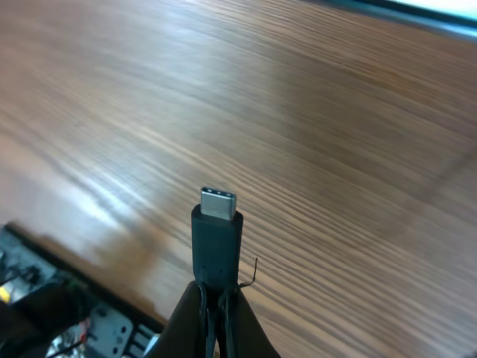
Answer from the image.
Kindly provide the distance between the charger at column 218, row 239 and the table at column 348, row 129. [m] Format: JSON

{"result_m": 0.27}

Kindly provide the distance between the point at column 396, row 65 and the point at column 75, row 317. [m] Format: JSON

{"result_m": 0.43}

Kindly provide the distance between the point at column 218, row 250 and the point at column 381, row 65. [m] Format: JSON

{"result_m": 0.28}

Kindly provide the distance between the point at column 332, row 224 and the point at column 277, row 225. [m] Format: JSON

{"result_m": 0.06}

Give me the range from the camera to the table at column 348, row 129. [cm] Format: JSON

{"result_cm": 31}

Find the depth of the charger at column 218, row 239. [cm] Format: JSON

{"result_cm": 8}

